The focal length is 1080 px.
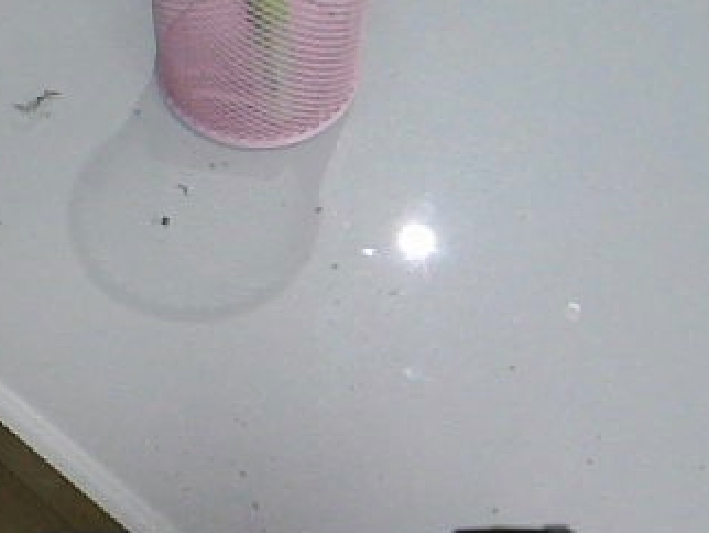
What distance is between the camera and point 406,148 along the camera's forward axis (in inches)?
16.75

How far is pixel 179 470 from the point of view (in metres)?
0.347

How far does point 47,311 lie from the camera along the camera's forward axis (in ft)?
1.219

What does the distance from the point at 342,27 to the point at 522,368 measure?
0.438 ft

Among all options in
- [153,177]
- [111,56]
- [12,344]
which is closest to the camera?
[12,344]

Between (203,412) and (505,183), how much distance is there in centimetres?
14.8

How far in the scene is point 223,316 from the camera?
14.91 inches

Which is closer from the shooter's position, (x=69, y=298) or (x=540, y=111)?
(x=69, y=298)

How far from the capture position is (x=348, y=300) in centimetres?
38.7

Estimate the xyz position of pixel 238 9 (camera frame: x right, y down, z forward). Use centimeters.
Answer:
(-3.8, -8.3, 35.5)

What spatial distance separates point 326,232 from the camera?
0.401 metres

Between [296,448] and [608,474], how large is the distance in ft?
0.340

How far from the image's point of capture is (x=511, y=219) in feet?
1.356

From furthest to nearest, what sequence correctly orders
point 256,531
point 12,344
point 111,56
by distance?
point 111,56 → point 12,344 → point 256,531

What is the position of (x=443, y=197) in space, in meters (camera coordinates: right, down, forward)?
(0.033, -0.026, 0.415)

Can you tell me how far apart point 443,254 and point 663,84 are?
0.126 m

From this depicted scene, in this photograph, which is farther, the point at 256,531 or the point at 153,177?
the point at 153,177

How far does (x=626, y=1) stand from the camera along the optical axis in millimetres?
477

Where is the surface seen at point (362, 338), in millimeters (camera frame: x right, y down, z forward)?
(3, 25, 380)

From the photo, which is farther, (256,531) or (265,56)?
(265,56)

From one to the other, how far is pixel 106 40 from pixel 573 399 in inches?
9.07

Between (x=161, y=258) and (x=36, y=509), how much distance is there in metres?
0.795

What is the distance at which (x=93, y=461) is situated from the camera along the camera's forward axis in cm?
34.5
